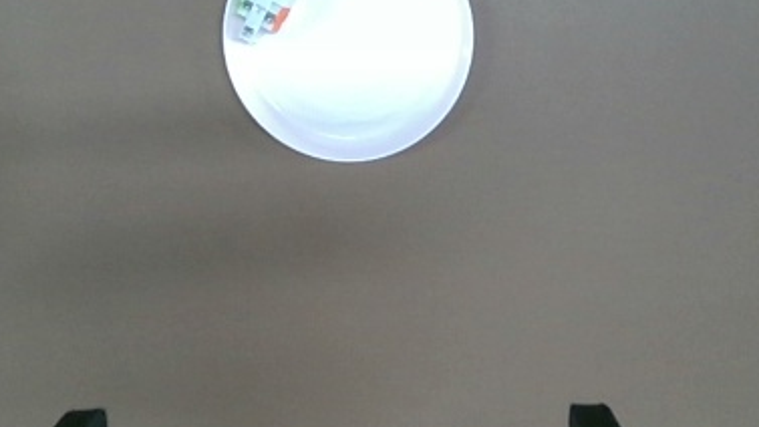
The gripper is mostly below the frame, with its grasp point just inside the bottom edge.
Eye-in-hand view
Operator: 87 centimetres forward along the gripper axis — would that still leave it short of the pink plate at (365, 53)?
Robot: No
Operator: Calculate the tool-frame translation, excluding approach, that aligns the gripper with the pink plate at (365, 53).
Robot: Left by 0.4 centimetres, then up by 7.4 centimetres
